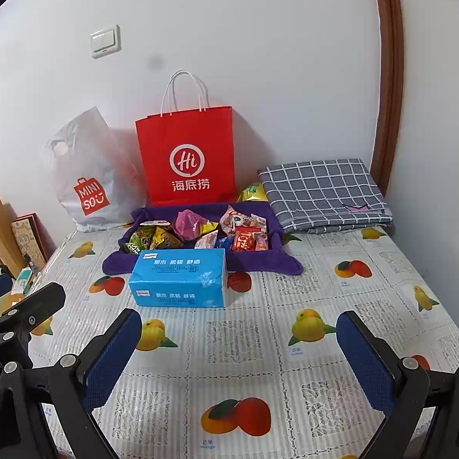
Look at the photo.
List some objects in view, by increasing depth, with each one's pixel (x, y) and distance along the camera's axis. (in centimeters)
1. blue tissue box: [169, 277], 35.0 cm
2. purple cloth: [275, 259], 42.8 cm
3. green snack packet: [134, 245], 45.5 cm
4. red snack packet: [244, 240], 46.0 cm
5. pink snack packet: [208, 241], 46.8 cm
6. pink snack packet: [188, 224], 48.3 cm
7. white plastic bag: [98, 185], 50.5 cm
8. yellow snack packet: [209, 226], 50.7 cm
9. red paper bag: [187, 156], 52.3 cm
10. gray checkered cloth: [316, 197], 59.3 cm
11. yellow snack packet: [254, 191], 61.7 cm

